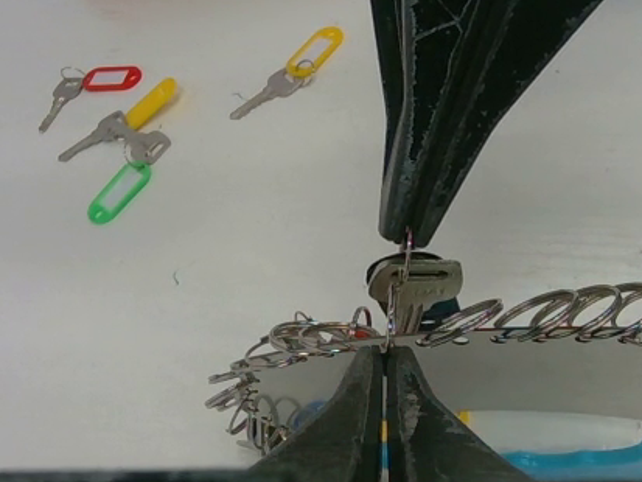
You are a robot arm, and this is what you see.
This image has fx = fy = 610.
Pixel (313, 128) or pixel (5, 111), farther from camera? Pixel (5, 111)
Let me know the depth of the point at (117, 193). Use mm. 396mm
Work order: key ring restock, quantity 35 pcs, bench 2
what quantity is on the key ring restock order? 35 pcs
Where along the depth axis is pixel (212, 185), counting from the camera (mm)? 375mm
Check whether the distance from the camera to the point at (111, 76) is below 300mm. No
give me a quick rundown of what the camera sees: A pale work surface has several metal keys with red, yellow and green plastic tags lying at the upper left. Dark gripper jaws come in from the top and bottom, with a key on a ring held between them. Along the lower part, a row of metal rings is threaded along the edge of a container or panel, with something blue and yellow below it.
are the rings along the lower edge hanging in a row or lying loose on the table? Hanging in a row along the edge
